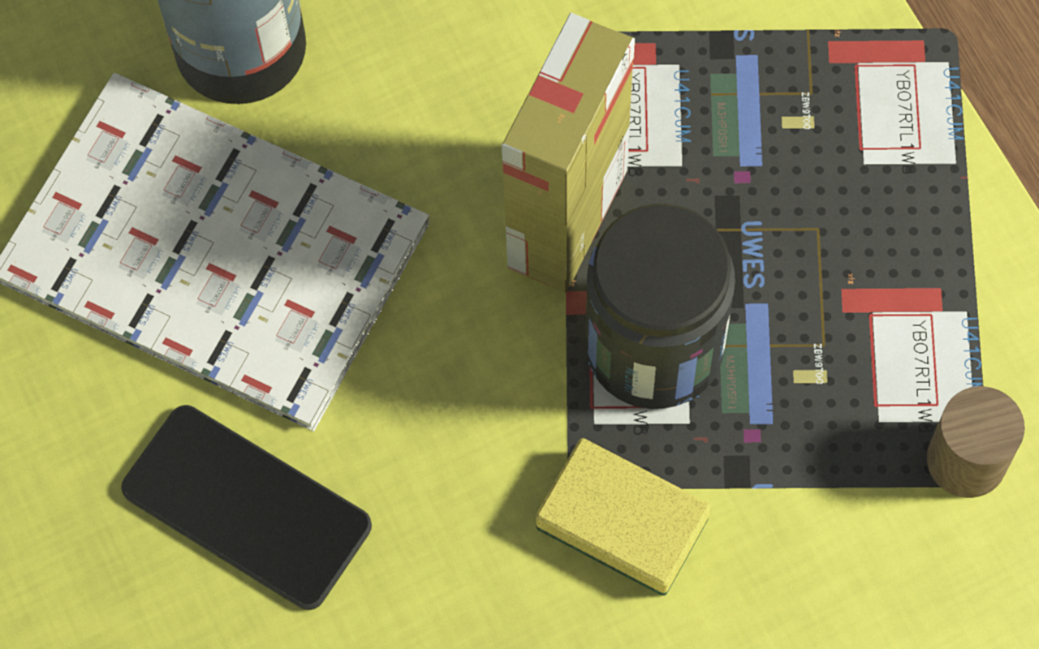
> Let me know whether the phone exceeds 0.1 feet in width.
yes
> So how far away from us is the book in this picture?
The book appears at a camera distance of 5 feet.
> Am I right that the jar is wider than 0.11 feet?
yes
